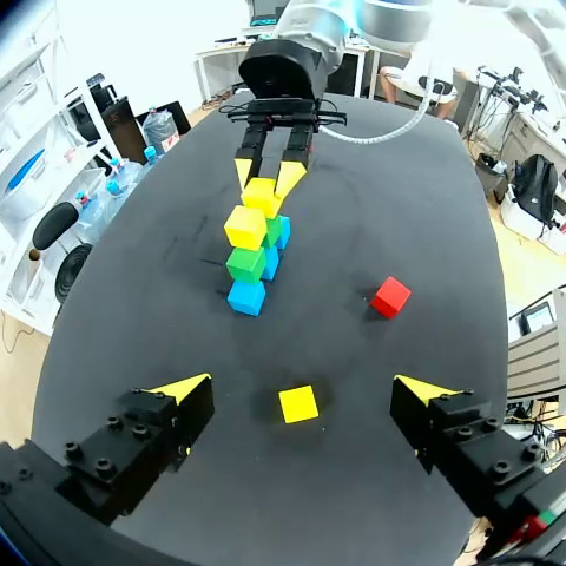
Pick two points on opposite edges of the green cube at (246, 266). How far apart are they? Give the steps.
True size: about 3.3 cm
Endpoints: (246, 249), (246, 282)
Size in pixels = 282 - 249 = 33 px
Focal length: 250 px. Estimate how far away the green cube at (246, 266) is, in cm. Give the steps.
Depth = focal length * true size / size in pixels = 250 * 3.3 / 33 = 25.0 cm
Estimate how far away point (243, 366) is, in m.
0.25
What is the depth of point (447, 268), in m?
0.30
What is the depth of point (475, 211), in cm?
35.5
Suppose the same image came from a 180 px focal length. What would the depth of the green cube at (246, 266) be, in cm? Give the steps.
Depth = focal length * true size / size in pixels = 180 * 3.3 / 33 = 18.0 cm
